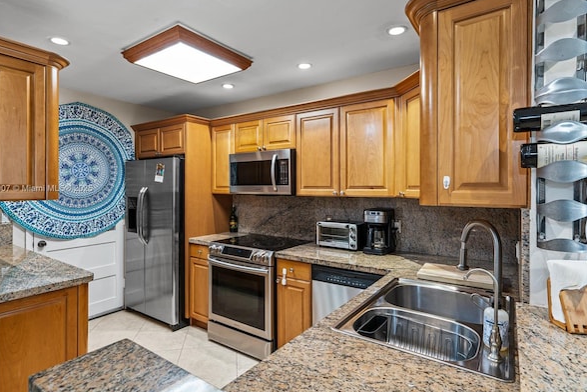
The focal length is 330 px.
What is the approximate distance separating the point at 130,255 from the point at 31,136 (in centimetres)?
217

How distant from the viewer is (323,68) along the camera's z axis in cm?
281

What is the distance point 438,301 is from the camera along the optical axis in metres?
1.78

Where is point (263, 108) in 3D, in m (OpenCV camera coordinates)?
(-0.35, -1.00, 3.67)

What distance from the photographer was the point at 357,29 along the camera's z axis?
6.90 feet

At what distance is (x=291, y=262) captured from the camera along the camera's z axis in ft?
8.75

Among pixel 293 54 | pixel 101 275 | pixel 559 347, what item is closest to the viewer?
pixel 559 347

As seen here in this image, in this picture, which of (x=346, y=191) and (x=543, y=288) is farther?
(x=346, y=191)

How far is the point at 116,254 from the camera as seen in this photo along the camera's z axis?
12.4 ft

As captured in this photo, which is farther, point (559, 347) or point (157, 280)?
point (157, 280)

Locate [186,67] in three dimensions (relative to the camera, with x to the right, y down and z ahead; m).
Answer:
(-0.83, -0.99, 2.48)

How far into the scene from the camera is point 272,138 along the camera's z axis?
10.5ft

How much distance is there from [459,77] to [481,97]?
0.14m

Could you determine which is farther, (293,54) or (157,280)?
(157,280)

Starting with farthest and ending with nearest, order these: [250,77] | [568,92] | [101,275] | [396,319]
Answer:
1. [101,275]
2. [250,77]
3. [396,319]
4. [568,92]

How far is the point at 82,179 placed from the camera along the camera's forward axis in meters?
3.43

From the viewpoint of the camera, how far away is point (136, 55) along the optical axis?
228 centimetres

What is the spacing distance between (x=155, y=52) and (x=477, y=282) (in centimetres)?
245

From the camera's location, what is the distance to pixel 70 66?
2653 millimetres

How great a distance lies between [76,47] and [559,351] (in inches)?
121

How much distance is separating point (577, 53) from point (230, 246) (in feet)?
8.54

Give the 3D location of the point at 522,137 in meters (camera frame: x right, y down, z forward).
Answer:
(0.97, -0.25, 1.40)

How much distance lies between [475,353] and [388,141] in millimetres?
1639
